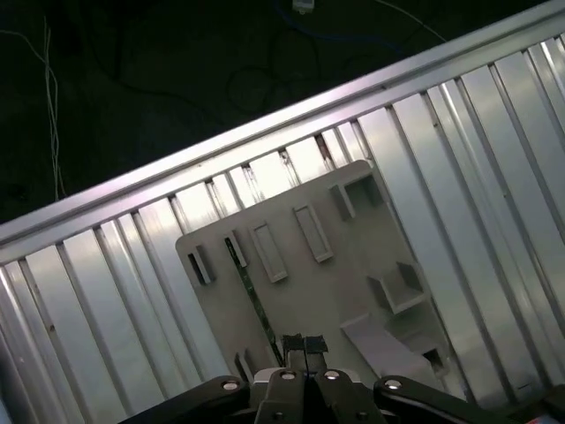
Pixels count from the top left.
camera-to-point at (174,159) distance: 34.8 cm
distance from camera to the point at (440,174): 35.6 cm
depth at the grey tray located at (353,256): 34.4 cm
range to the point at (407,271): 32.8 cm
